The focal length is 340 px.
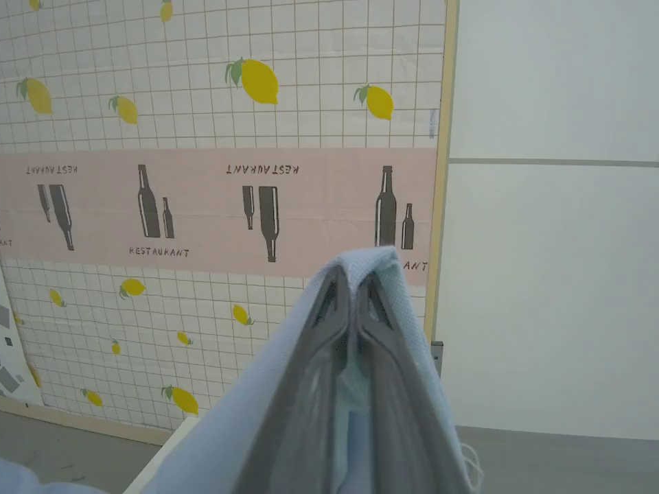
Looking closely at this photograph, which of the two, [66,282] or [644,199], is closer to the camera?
[644,199]

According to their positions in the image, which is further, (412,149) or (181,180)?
(181,180)

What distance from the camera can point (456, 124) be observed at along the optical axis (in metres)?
0.814

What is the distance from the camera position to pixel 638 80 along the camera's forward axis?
2.336 feet

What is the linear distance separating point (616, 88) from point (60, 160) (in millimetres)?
1367

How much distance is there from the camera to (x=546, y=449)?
99.1cm

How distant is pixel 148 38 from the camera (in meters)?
0.743

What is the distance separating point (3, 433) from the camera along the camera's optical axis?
1157mm

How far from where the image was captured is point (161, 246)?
2.893 ft

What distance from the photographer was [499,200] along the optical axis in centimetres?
84.4

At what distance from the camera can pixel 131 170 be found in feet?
2.762

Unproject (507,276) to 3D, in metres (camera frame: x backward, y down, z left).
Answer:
(-0.888, 0.078, -0.477)

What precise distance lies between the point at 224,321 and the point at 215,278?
0.398 ft

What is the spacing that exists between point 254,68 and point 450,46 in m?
0.404

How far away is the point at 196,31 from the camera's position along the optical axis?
718 mm

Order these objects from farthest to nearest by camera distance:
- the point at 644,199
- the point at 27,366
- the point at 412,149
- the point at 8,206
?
the point at 27,366 → the point at 8,206 → the point at 644,199 → the point at 412,149

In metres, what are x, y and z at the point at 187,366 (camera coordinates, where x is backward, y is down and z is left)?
(-0.970, 0.340, 0.401)

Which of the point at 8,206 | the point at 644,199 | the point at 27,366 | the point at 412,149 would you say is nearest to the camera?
the point at 412,149

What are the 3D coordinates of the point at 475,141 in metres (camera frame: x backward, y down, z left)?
(-0.818, -0.260, -0.360)

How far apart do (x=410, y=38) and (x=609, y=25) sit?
467mm

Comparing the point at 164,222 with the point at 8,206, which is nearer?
the point at 164,222

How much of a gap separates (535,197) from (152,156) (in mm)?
948

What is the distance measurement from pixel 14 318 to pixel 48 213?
1.382 ft
